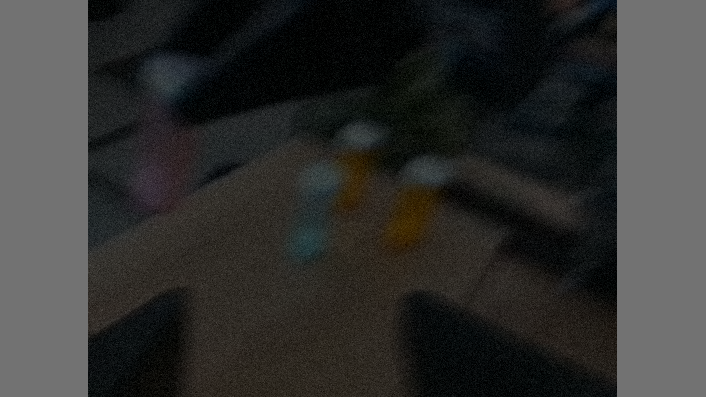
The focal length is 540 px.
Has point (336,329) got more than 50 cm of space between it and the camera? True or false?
False

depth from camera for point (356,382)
29.2 cm

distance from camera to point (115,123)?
228.6 cm

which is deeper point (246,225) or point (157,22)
Point (157,22)

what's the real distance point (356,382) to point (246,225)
14.0 cm

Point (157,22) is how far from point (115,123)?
131.9 cm

